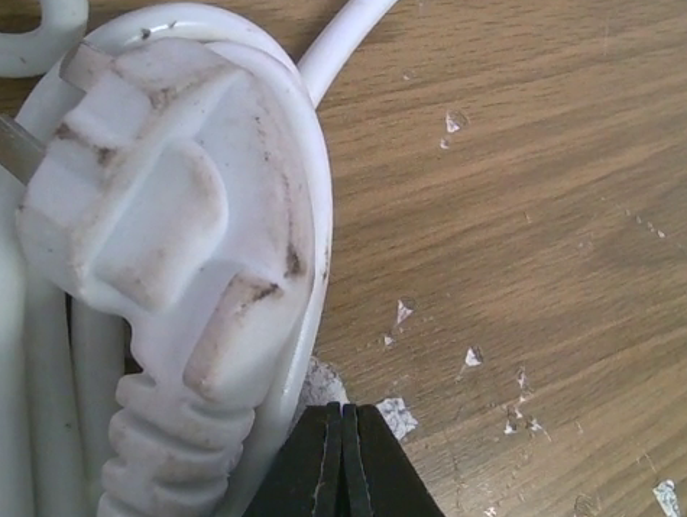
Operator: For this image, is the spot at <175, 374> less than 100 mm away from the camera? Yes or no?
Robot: yes
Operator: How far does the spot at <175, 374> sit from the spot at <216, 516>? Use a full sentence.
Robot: The 3D distance between the spot at <216, 516> and the spot at <175, 374> comes to 25 mm.
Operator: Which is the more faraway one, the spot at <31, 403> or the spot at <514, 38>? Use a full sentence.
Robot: Between the spot at <31, 403> and the spot at <514, 38>, the greater distance from the camera belongs to the spot at <514, 38>.
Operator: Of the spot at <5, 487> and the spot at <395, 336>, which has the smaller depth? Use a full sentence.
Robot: Comparing how far the spot at <5, 487> and the spot at <395, 336> are from the camera, the nearer is the spot at <5, 487>.
